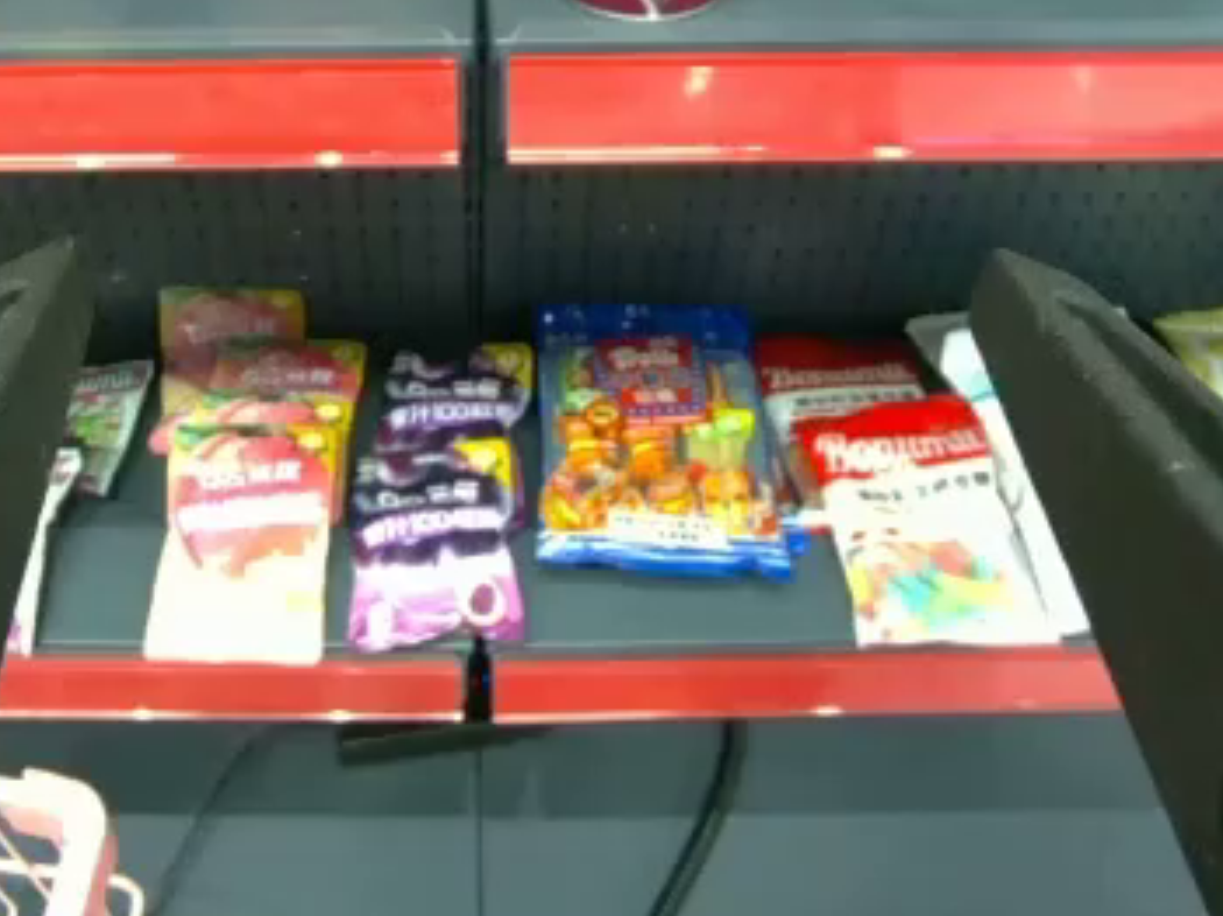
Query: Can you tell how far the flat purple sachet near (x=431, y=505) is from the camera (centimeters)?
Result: About 75.7 cm from the camera.
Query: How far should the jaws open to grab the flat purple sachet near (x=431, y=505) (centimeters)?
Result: Just about 11.1 cm.
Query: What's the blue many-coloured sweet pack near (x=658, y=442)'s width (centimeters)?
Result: About 14.8 cm across.
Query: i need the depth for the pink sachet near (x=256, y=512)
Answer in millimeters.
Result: Roughly 734 mm from the viewpoint.
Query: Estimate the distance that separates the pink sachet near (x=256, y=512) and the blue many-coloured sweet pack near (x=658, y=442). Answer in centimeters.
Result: About 27.2 cm.
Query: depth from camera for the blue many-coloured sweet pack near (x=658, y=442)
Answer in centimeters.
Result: Close to 77.3 cm.
